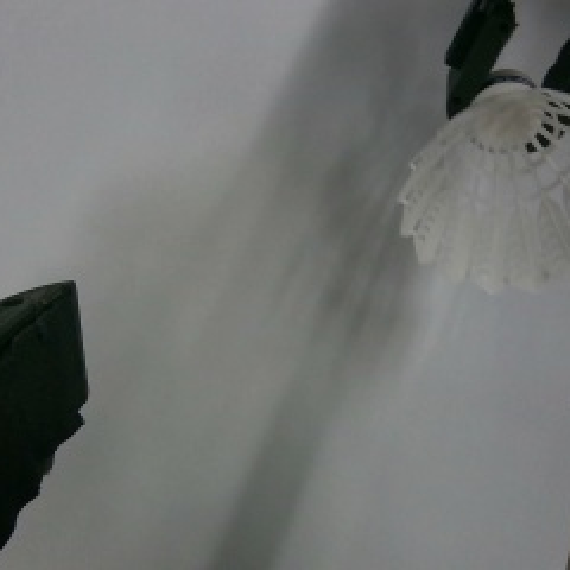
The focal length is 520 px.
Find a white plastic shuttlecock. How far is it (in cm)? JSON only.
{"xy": [535, 179], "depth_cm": 16.7}
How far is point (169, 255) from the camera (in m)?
0.224
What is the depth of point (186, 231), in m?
0.228
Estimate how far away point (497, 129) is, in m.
0.170
